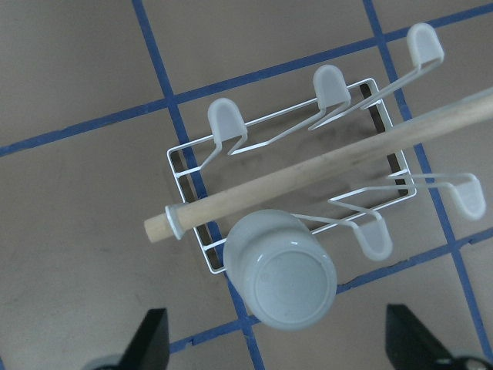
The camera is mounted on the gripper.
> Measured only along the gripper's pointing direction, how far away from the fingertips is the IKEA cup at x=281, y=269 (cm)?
5.0
